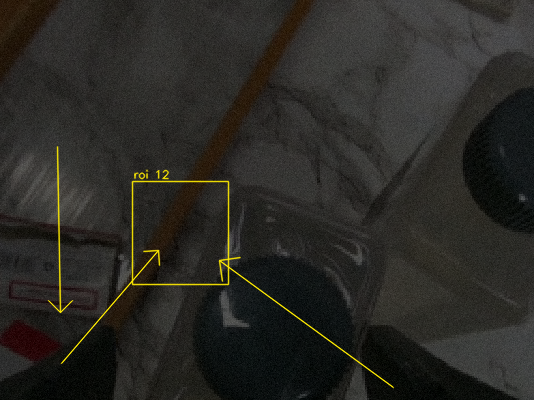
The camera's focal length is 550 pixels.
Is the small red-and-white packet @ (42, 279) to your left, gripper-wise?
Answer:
yes
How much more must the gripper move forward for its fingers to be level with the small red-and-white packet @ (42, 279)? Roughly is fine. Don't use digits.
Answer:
eighty-eight millimetres
